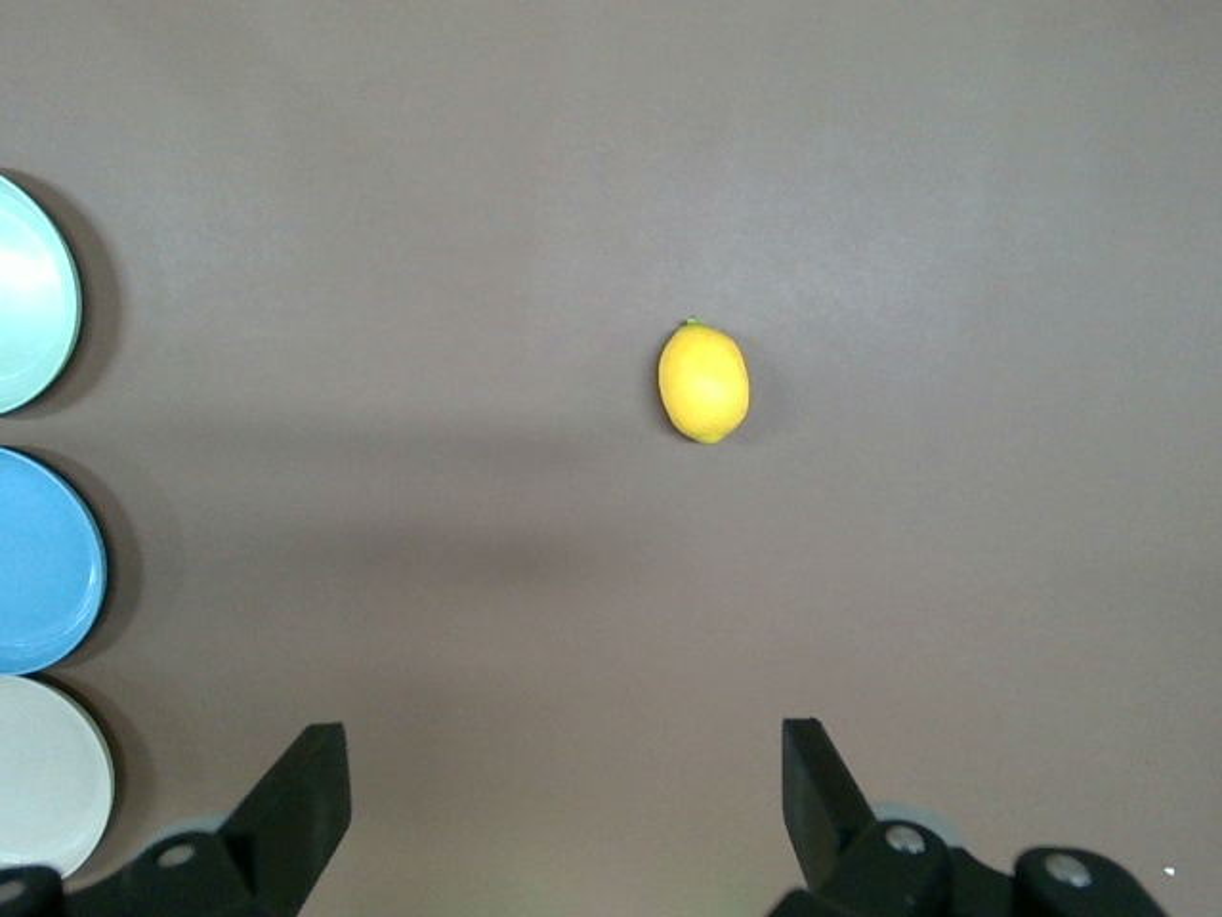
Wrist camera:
[request] So the gripper opens to 20cm. Is the lemon at (701, 367) narrow enough for it? Write 1 for yes and 0 for no.
[reply] 1
[request] The lemon at (701, 367) won't move. To reach it, does the plate at (52, 554) go up or down in the image?
[reply] Up
[request] which way does the lemon at (701, 367) need to move to get to the plate at (52, 554)? left or right?
[reply] Left
